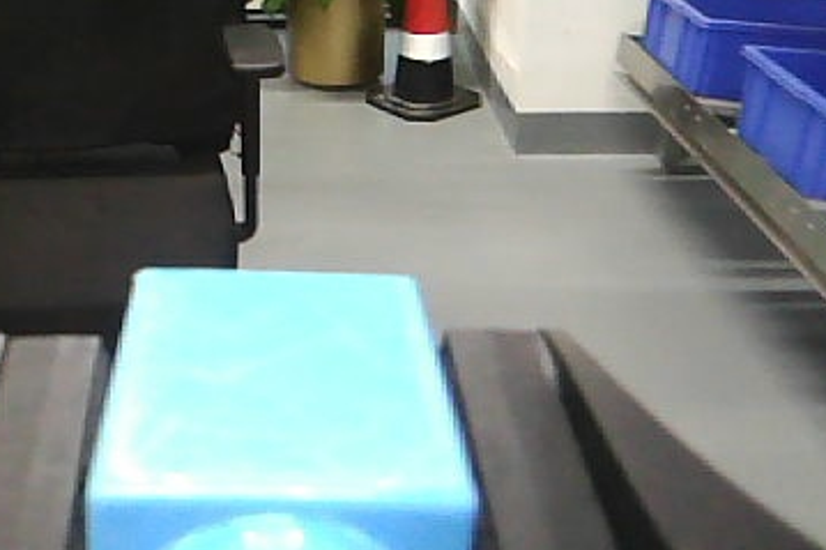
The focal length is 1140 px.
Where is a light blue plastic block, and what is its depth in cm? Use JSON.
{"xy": [284, 489], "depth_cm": 8.2}
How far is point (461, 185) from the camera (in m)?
2.543
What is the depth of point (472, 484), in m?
0.086
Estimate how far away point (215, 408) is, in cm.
8.9
